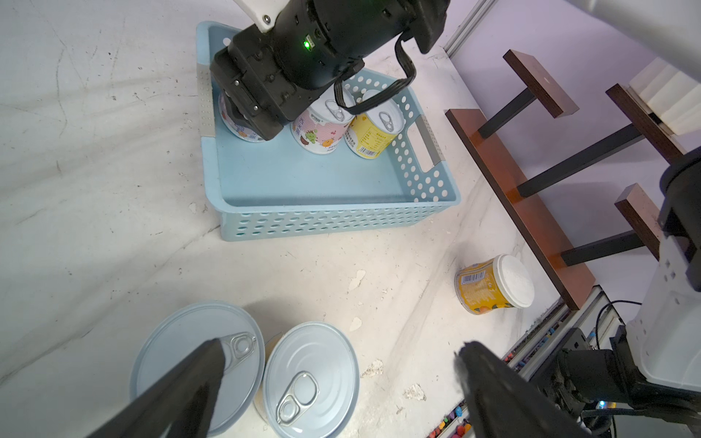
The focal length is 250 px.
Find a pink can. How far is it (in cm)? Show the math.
Pixel: (320, 126)
Edges: (302, 146), (342, 108)
Span in the image = √((342 − 302)² + (146 − 108)²) = 55 px
Physical span ≈ 7.3 cm
Distance from the camera = focal length × physical span / span in the image = 250 × 7.3 / 55 = 33.2 cm
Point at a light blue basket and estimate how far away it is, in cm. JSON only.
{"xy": [278, 190], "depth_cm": 30.2}
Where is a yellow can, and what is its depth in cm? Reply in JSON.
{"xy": [495, 283], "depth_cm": 31.7}
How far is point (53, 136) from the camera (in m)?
0.223
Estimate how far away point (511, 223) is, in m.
0.527
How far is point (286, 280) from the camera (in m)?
0.263
